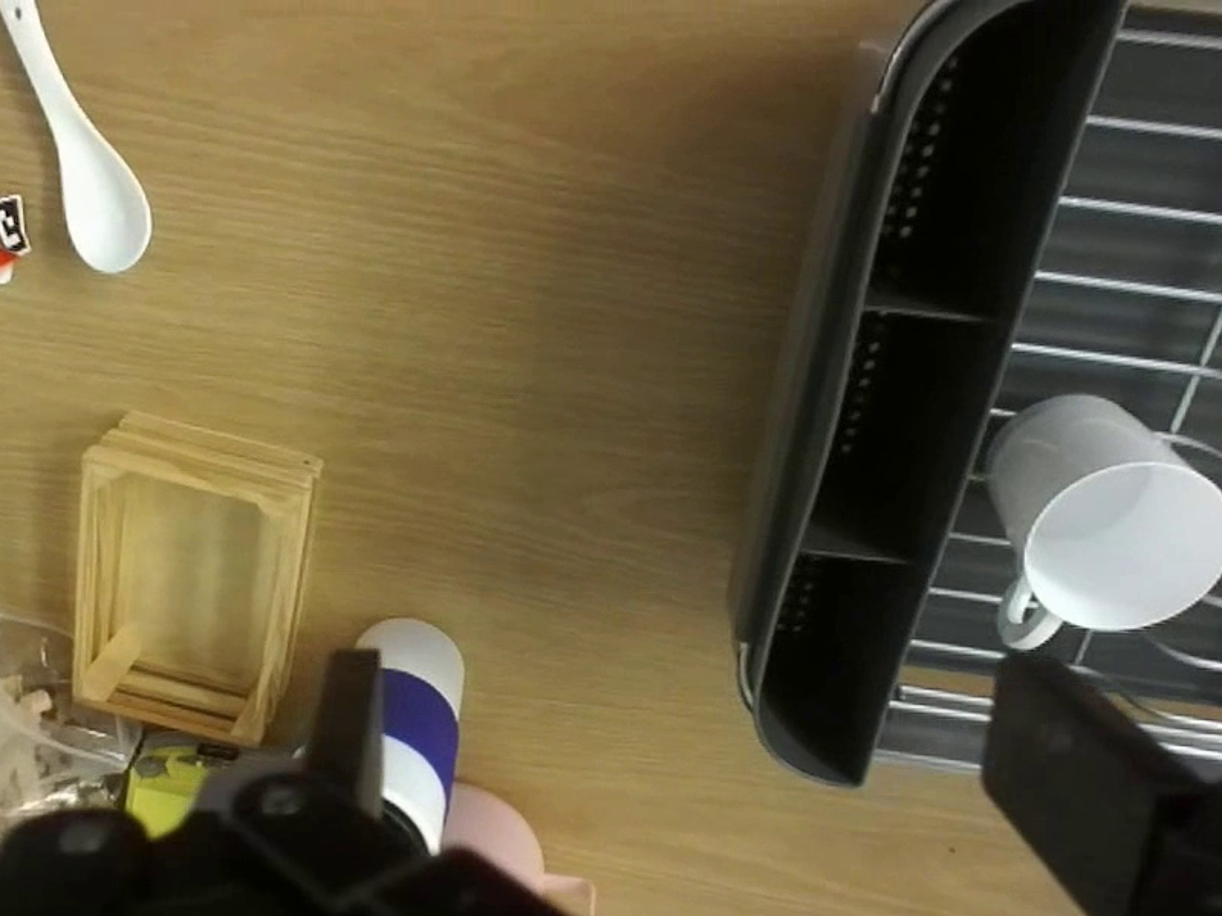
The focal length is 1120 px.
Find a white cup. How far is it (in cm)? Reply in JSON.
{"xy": [1118, 522], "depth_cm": 43.1}
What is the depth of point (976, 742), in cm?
52.7
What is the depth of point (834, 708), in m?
0.49
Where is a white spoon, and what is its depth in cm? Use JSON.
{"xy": [106, 208], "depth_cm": 54.4}
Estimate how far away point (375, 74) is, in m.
0.51
